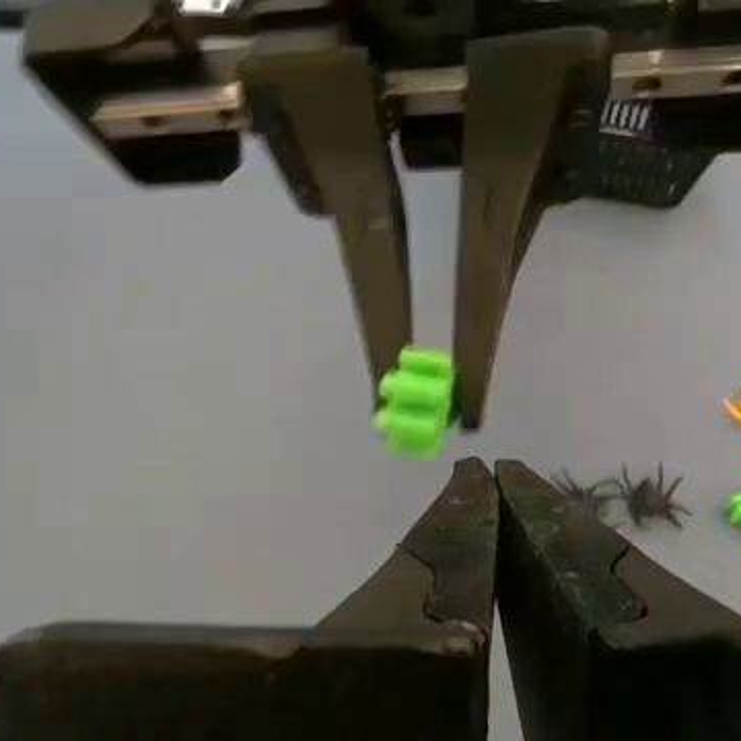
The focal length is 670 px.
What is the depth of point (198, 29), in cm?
15.8
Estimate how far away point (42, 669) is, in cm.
3.5
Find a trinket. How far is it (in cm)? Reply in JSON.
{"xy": [416, 402], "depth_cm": 13.2}
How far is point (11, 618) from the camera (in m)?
0.24
